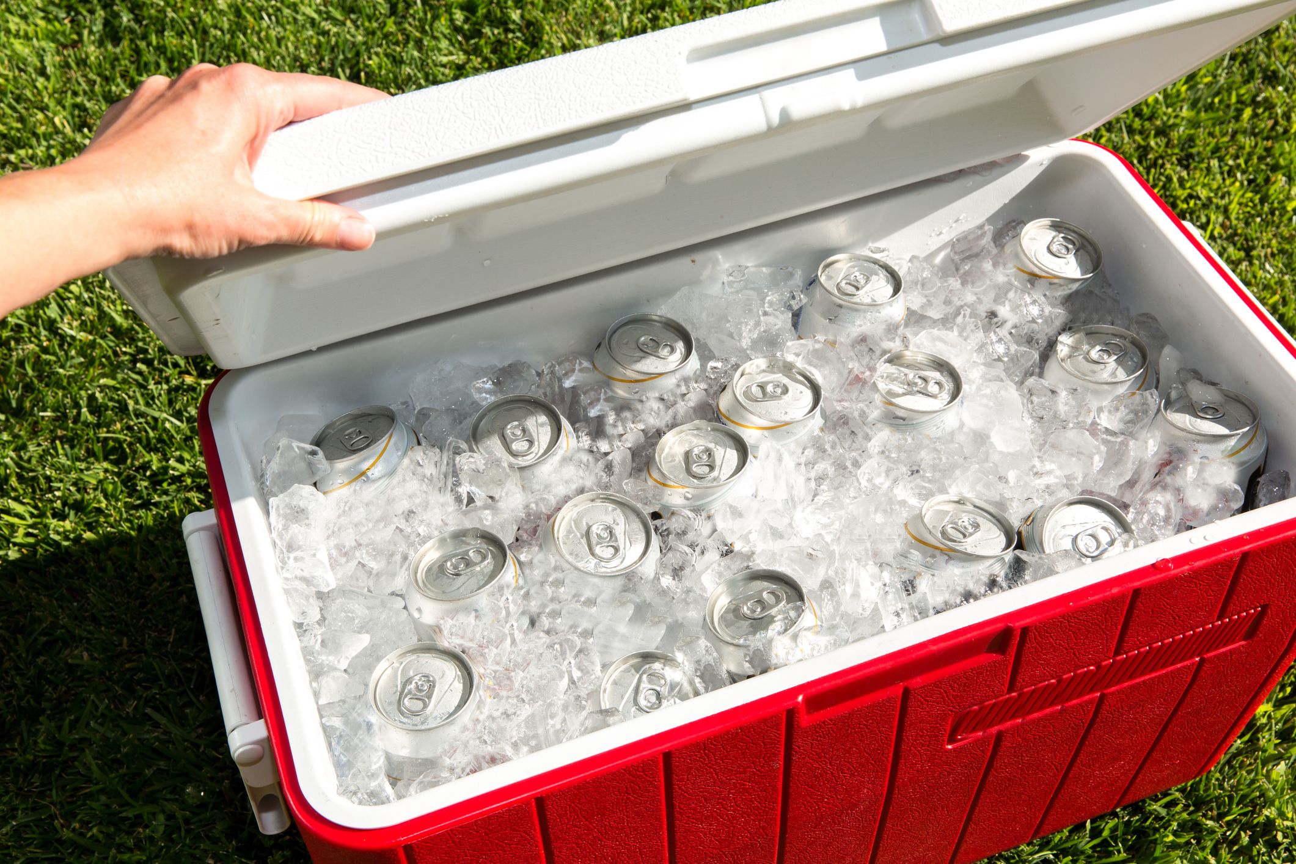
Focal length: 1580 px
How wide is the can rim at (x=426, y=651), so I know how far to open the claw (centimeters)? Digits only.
5.6
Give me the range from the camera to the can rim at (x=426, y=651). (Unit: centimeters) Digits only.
81.0
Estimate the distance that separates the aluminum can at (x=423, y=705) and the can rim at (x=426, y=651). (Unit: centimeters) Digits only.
3.1
